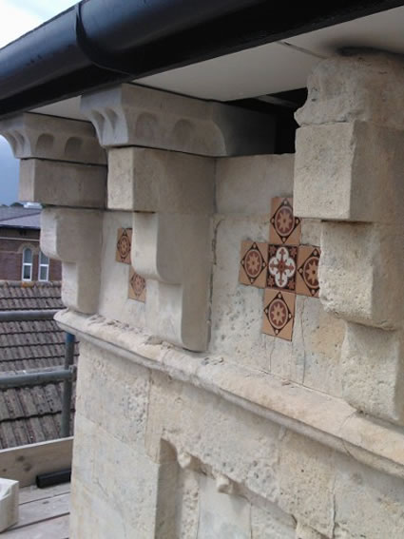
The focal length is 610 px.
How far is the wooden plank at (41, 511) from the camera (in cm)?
330.1
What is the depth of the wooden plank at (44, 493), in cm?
350.0
